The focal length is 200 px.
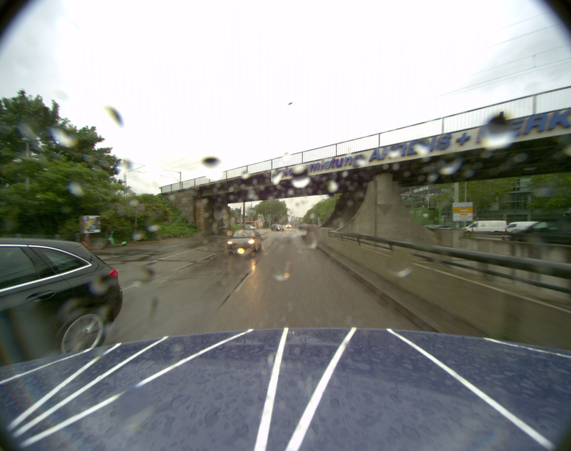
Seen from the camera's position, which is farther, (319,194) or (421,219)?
(421,219)

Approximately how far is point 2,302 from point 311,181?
53.4 feet

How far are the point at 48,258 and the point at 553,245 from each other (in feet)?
51.5

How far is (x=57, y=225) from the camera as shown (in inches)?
556

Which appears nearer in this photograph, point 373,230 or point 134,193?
point 373,230

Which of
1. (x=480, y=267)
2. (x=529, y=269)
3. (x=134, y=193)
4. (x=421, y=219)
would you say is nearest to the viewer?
(x=529, y=269)

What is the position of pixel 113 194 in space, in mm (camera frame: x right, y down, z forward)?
(-13339, -2537, 15417)

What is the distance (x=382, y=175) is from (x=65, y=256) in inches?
566

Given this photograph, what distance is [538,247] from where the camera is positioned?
812cm

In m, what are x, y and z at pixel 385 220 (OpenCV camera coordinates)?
(6.56, -0.47, 13.34)

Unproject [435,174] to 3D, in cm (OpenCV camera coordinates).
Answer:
(1097, -387, 1472)

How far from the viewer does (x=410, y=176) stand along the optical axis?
15679 mm

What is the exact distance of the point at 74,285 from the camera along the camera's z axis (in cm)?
239

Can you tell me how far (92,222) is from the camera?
39.8 ft

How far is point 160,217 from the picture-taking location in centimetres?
1733

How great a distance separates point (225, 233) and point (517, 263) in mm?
30207

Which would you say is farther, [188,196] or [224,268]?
[188,196]

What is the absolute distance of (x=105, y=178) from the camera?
1517cm

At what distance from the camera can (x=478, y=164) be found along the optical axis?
1341 cm

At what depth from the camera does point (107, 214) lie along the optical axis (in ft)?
43.5

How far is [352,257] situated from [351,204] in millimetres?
11372

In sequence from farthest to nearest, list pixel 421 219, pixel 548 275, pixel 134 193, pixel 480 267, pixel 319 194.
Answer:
pixel 421 219
pixel 319 194
pixel 134 193
pixel 480 267
pixel 548 275

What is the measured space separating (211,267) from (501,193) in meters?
54.7
